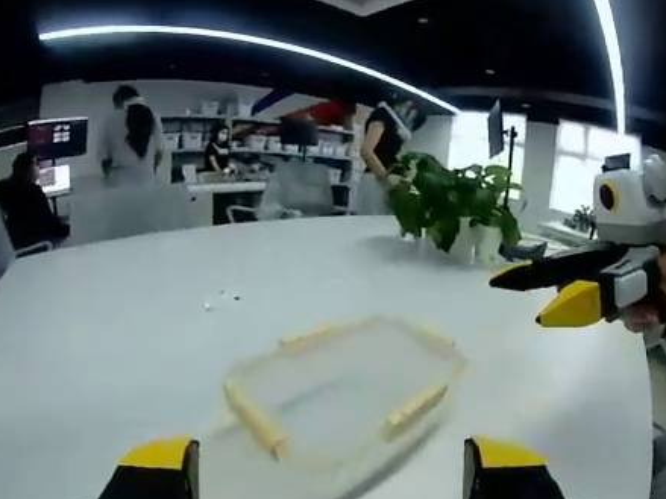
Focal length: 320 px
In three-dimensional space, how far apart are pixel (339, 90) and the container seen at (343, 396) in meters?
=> 6.683
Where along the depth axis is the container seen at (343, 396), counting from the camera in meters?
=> 0.283
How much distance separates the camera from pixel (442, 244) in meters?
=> 0.782
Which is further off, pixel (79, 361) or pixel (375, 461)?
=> pixel (79, 361)
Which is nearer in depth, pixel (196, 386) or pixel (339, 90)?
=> pixel (196, 386)
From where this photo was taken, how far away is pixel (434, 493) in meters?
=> 0.173
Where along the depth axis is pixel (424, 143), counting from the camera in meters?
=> 6.196
